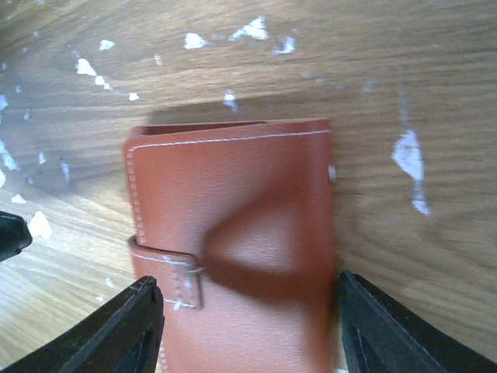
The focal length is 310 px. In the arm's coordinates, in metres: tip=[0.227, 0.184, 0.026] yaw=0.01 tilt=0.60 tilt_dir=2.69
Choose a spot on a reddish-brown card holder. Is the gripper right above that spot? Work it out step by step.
Reddish-brown card holder: pixel (231, 197)
Going straight down, the gripper lands at: (251, 292)
Error right in the picture ≈ -0.006 m
Error up in the picture ≈ 0.031 m
Picture right, in the arm's axes = (cos(yaw), sin(yaw)) = (cos(0.01), sin(0.01)) = (1.000, 0.010)
Picture up, in the arm's axes = (-sin(yaw), cos(yaw)) = (-0.010, 1.000)
Move = error right * picture right + error up * picture up = -0.006 * (1.000, 0.010) + 0.031 * (-0.010, 1.000) = (-0.006, 0.031) m
Target = tip + move = (0.227, 0.184) + (-0.006, 0.031) = (0.221, 0.215) m
Length of the move = sqrt((-0.006)^2 + 0.031^2) = 0.032 m
Lined up (within 0.02 m)? 0.032 >= 0.02, so no
